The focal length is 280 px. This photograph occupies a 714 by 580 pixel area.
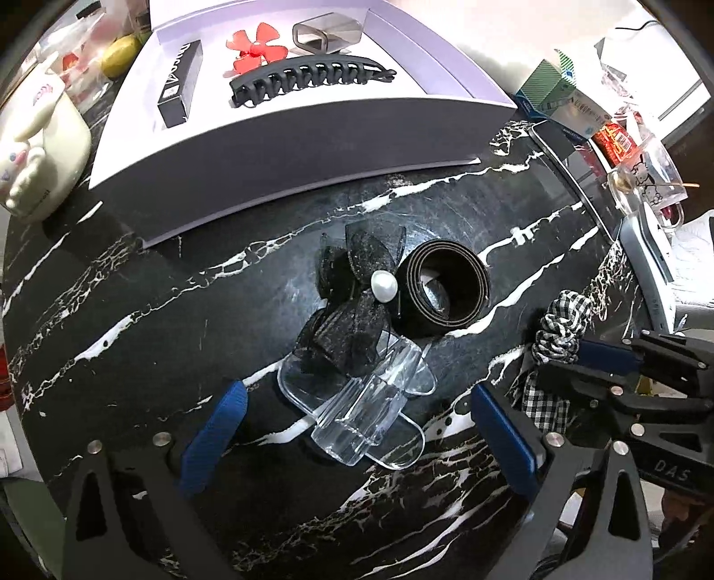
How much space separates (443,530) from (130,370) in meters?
0.19

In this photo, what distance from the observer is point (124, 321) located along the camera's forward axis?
10.8 cm

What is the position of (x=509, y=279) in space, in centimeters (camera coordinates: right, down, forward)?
(9.4, -1.4, 14.9)

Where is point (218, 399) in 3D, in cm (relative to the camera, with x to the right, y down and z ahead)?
(-5.1, 3.6, 8.8)

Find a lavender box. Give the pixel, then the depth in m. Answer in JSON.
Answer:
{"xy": [285, 133], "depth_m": 0.095}

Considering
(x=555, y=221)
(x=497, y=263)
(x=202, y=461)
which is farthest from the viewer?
(x=555, y=221)

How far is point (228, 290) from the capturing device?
122mm

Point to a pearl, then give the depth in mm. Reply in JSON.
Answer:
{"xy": [383, 286], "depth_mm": 94}

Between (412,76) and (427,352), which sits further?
(412,76)

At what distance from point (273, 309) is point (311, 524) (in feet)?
0.36

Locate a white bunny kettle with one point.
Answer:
[31,138]

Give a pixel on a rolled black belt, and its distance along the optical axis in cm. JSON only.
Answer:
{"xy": [446, 287], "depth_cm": 13.9}

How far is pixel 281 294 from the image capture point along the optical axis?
0.13m

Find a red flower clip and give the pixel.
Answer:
(256, 48)

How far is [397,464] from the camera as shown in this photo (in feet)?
0.38

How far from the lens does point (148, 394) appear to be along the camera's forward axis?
0.10 m

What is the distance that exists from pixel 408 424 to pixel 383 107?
0.481 feet

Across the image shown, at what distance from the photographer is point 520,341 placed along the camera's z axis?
141 millimetres

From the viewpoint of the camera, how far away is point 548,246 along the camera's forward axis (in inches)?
6.36

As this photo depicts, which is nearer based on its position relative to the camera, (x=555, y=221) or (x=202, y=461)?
(x=202, y=461)

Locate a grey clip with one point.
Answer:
(325,33)

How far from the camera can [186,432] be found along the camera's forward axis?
0.07m

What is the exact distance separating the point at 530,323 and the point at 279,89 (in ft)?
0.75
